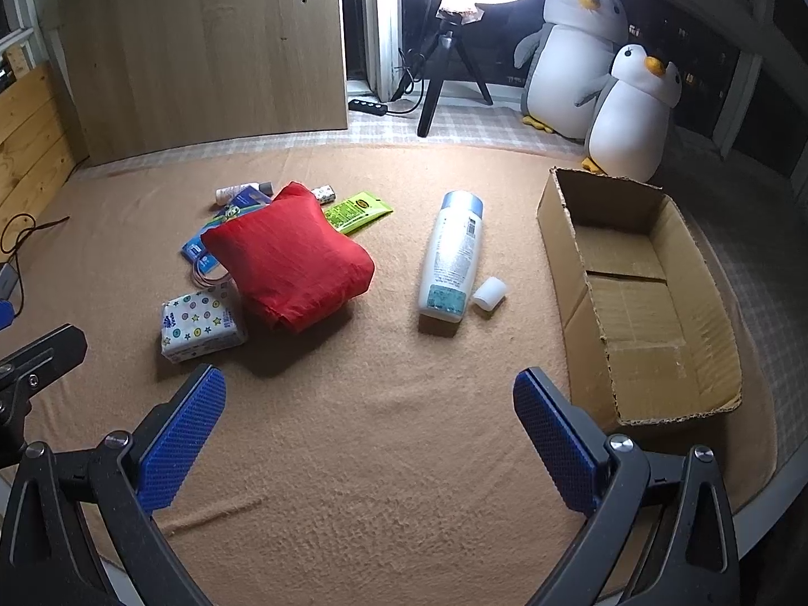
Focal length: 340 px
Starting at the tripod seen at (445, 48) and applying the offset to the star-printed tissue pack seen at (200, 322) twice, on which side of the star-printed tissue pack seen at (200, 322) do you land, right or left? left
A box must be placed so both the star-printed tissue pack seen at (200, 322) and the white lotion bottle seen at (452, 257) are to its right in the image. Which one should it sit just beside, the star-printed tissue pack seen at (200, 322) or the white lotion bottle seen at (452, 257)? the star-printed tissue pack
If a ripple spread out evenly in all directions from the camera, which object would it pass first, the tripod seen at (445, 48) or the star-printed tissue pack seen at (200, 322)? the star-printed tissue pack
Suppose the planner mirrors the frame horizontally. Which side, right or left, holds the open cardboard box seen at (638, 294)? left
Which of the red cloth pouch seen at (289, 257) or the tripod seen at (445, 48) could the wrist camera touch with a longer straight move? the tripod
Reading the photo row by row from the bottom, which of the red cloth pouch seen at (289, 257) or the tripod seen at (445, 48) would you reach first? the red cloth pouch
